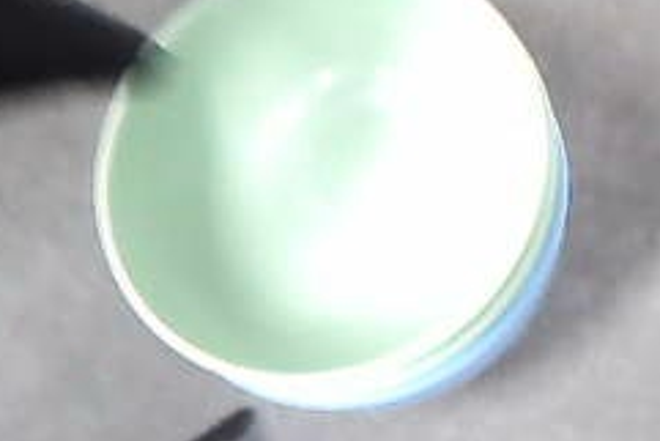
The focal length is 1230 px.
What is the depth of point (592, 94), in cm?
44.5
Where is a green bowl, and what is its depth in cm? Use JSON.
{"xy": [327, 179], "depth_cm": 42.7}
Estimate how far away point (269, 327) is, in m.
0.392
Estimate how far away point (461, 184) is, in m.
0.421
